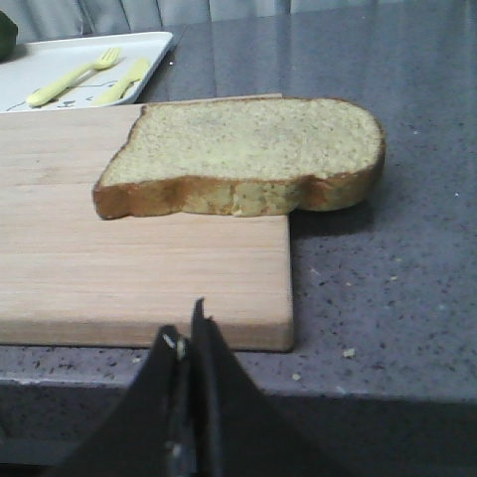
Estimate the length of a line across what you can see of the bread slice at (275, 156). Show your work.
Real size ≈ 13.8 cm
Edges: (113, 159), (384, 155)
Size in pixels = √((384 − 113)² + (159 − 155)²) = 271 px
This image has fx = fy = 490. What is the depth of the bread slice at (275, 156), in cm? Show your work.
Distance = focal length × real size ÷ size in pixels = 490 × 13.8 ÷ 271 = 25.0 cm
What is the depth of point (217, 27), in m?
0.671
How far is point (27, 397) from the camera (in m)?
0.191
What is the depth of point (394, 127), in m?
0.336
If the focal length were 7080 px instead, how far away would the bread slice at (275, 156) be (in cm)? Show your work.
Distance = focal length × real size ÷ size in pixels = 7080 × 13.8 ÷ 271 = 360.5 cm
